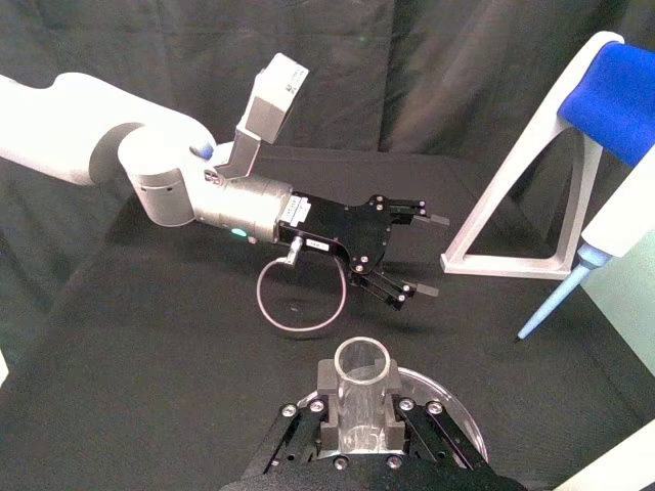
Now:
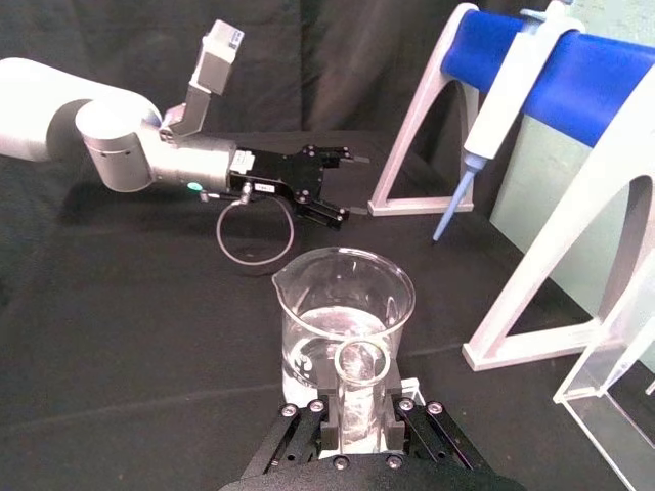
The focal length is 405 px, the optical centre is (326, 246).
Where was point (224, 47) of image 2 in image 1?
[280, 91]
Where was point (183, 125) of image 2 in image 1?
[230, 168]
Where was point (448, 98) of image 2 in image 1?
hidden
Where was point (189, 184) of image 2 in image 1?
[233, 230]
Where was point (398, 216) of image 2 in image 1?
[476, 276]
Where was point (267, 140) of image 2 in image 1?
[339, 160]
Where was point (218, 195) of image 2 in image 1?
[266, 242]
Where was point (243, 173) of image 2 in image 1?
[294, 225]
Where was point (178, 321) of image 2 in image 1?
[199, 388]
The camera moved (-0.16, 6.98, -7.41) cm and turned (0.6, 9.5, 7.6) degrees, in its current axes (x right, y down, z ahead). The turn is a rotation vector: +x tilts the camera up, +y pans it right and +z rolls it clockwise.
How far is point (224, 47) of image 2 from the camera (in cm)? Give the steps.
Same point in image 1: (280, 91)
Lens distortion: small
With the camera's turn undone = (280, 91) rotated by (-0.6, -9.5, -7.6) degrees = (190, 102)
Shift in y = 102 - 47 = 55 px
Pixels from centre = 102 - 246 = -144 px
Depth = (focal length * move down - pixels from centre * move ahead) / shift = (405 * 6.98 - (-144) * (-7.41)) / 55 = (2826.9 - 1067.04) / 55 = 1759.86 / 55 = 32.0 cm
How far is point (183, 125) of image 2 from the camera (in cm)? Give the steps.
Same point in image 1: (230, 168)
Lens distortion: small
With the camera's turn undone = (230, 168) rotated by (-0.6, -9.5, -7.6) degrees = (146, 187)
Shift in y = 187 - 125 = 62 px
Pixels from centre = 187 - 246 = -59 px
Depth = (focal length * move down - pixels from centre * move ahead) / shift = (405 * 6.98 - (-59) * (-7.41)) / 62 = (2826.9 - 437.19) / 62 = 2389.71 / 62 = 38.5 cm
